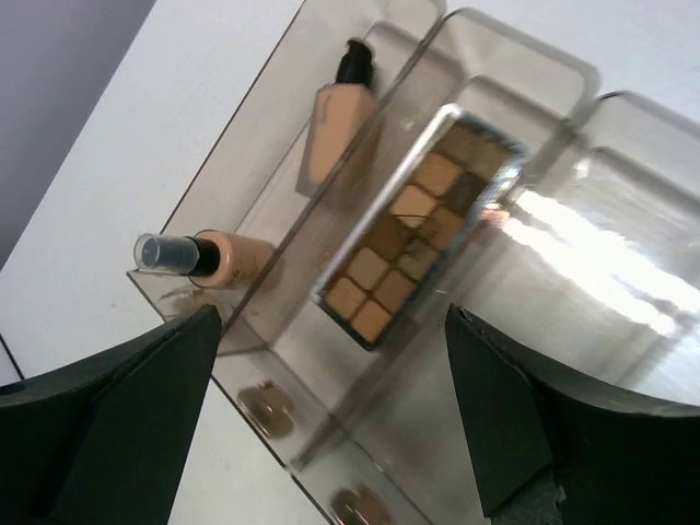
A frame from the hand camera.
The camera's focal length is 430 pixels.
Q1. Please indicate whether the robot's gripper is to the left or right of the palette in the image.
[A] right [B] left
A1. [B] left

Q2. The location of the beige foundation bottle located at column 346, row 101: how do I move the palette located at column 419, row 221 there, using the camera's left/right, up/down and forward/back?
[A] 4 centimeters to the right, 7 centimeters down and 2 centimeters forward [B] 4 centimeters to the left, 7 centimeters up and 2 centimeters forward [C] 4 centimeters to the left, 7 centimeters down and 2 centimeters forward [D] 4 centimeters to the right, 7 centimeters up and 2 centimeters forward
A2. [B] 4 centimeters to the left, 7 centimeters up and 2 centimeters forward

